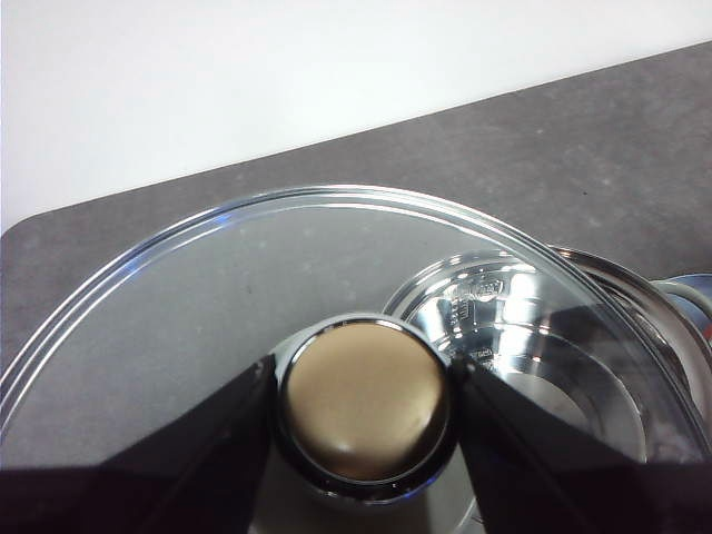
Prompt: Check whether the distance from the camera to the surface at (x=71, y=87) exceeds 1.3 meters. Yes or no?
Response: no

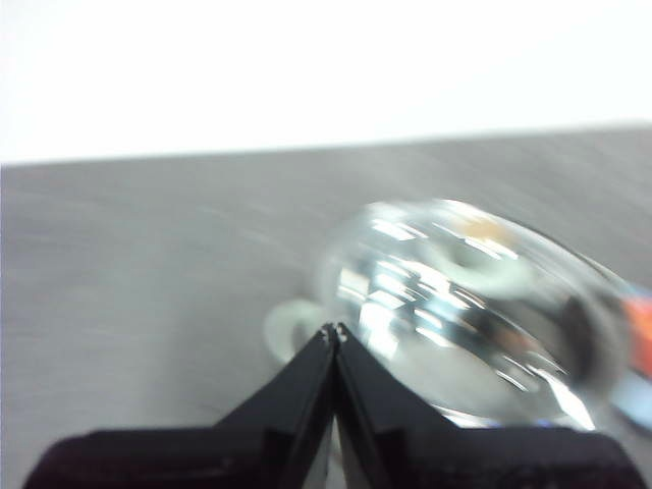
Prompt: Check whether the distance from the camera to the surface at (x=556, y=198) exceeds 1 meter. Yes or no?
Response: no

